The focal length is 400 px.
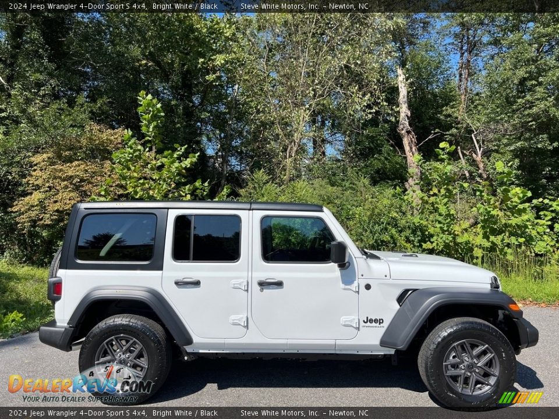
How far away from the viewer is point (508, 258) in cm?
773

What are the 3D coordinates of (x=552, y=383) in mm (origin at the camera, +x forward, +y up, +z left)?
(3898, -1695, -2666)

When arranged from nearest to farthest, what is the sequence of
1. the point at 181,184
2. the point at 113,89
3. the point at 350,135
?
the point at 181,184, the point at 113,89, the point at 350,135

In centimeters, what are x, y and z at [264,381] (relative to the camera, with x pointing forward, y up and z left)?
(397, -171, 15)

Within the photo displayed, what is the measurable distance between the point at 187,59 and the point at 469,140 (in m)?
13.8

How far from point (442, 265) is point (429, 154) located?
64.4 feet

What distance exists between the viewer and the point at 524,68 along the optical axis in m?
14.3

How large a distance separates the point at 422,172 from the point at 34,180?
9.95m

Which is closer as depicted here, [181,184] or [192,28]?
[181,184]

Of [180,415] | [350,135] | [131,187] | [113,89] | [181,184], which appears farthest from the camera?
[350,135]

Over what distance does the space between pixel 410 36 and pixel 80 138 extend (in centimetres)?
1757

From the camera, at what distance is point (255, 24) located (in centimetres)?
1517

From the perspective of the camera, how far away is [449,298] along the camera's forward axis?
3.46 m

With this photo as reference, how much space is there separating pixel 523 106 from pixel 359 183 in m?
8.00

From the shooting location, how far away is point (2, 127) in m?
12.6

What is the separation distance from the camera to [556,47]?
14.1m

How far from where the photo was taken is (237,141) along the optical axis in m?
19.3

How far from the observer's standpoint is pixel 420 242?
873 cm

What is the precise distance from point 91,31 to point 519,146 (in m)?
16.5

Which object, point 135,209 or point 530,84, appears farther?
point 530,84

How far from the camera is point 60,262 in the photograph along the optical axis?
12.1ft

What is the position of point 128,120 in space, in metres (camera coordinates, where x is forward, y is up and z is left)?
(17.09, 3.80, 6.46)

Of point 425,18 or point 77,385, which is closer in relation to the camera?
point 77,385
